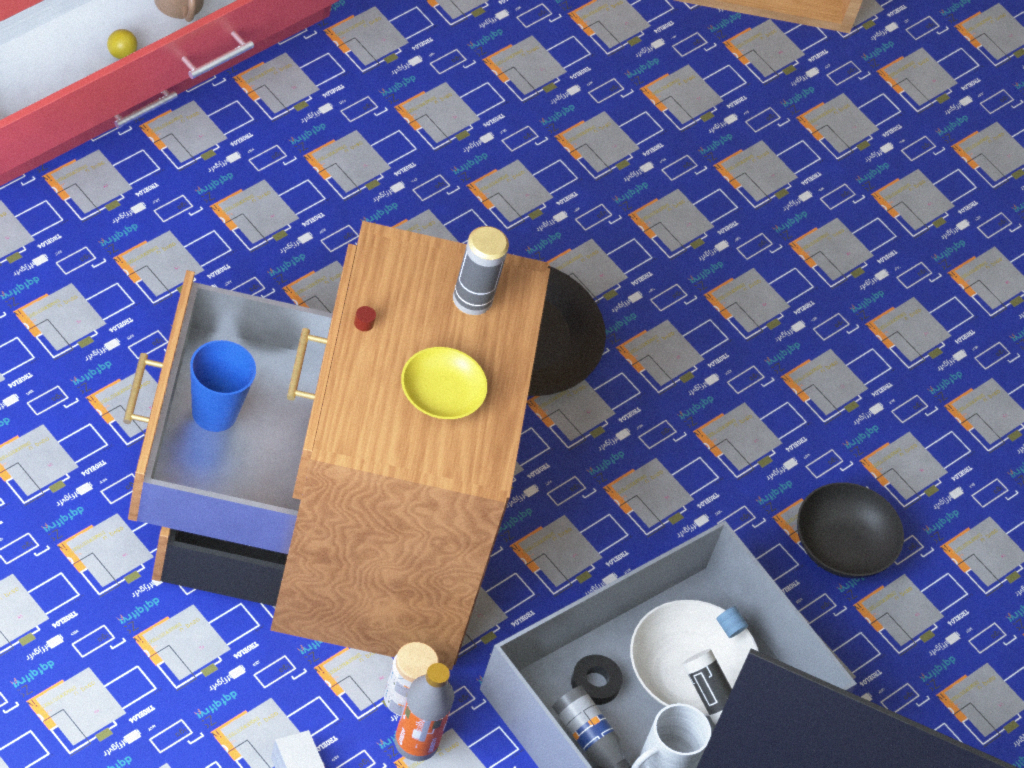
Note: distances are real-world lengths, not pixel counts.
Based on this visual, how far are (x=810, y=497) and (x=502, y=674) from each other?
0.582 metres

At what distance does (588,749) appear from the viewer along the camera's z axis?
4.854 metres

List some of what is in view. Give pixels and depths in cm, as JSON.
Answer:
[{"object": "jar", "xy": [407, 672], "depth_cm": 481.4}]

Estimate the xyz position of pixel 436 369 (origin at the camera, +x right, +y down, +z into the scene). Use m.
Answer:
(-0.098, -0.019, 4.695)

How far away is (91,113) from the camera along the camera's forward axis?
4985mm

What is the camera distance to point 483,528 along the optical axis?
4.659 metres

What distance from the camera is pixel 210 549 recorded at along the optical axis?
15.951ft

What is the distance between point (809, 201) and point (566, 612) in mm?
940

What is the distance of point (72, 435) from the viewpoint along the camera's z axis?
5.061 m

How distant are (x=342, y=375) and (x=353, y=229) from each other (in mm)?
713

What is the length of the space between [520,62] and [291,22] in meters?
0.526

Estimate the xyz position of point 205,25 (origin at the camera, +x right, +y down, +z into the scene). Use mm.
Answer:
(-425, -498, 5016)

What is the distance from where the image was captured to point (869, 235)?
5.513m

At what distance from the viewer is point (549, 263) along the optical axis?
537.6cm

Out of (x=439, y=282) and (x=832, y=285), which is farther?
(x=832, y=285)

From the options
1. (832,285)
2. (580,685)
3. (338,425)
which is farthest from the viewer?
(832,285)

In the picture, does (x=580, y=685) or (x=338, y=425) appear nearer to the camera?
(x=338, y=425)

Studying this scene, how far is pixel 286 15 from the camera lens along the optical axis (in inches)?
202.76
